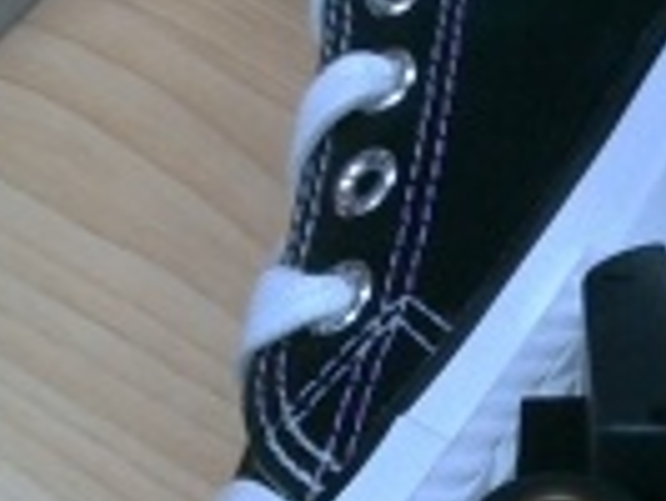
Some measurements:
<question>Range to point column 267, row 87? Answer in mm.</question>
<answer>239</answer>
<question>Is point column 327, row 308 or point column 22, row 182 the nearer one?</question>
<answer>point column 327, row 308</answer>
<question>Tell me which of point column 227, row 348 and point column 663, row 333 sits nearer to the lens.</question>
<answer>point column 663, row 333</answer>
